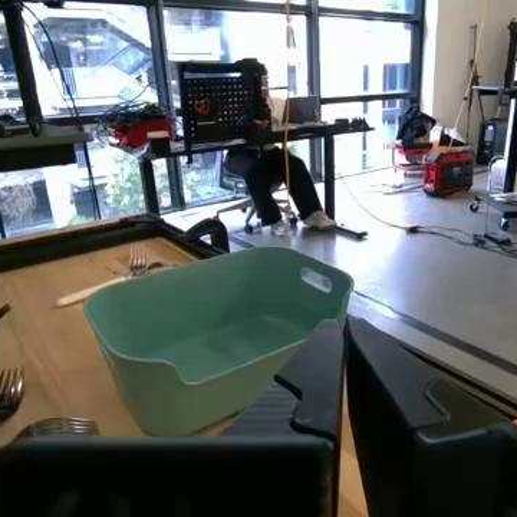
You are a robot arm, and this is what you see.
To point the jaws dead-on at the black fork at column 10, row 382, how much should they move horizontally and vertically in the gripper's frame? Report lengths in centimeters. 26.8 centimeters left and 19.2 centimeters down
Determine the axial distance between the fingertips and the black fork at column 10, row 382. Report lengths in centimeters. approximately 25.1 centimeters
